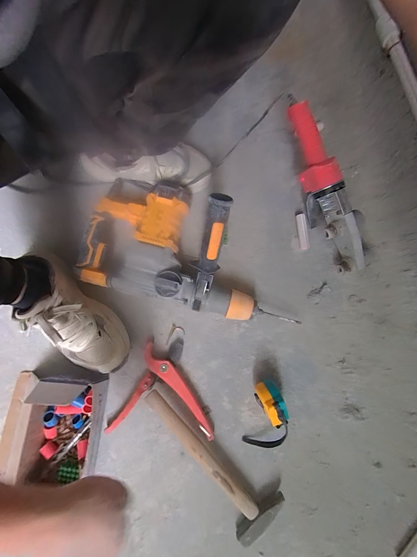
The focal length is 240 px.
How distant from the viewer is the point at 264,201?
575mm

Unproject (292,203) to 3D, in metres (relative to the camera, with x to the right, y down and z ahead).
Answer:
(0.193, -0.173, 0.565)

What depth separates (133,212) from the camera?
0.495 m

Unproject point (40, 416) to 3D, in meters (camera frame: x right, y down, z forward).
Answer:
(-0.299, 0.245, 0.436)

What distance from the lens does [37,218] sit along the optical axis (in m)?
0.564

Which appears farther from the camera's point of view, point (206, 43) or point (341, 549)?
point (341, 549)

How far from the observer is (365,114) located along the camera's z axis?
0.578 m

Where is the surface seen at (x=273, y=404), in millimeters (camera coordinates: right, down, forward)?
(110, 213, 414)

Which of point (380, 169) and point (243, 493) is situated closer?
point (243, 493)

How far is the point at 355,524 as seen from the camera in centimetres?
43.5

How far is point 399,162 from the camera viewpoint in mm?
495

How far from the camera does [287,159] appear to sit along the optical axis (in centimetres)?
58.7

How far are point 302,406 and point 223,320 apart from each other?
0.225 meters

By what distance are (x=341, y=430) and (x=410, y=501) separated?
15.7 centimetres

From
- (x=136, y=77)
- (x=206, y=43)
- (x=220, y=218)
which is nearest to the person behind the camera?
(x=206, y=43)

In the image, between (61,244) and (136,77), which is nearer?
(136,77)

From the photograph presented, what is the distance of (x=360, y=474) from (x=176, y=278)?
1.634 ft

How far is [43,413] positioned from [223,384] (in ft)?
1.092

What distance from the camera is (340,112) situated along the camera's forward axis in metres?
0.632

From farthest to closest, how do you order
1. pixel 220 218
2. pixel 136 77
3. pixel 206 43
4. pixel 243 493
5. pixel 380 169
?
pixel 380 169 → pixel 243 493 → pixel 220 218 → pixel 136 77 → pixel 206 43

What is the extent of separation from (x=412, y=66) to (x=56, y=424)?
0.921m

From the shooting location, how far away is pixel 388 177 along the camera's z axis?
52.7 cm

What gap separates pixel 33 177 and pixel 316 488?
87.8cm
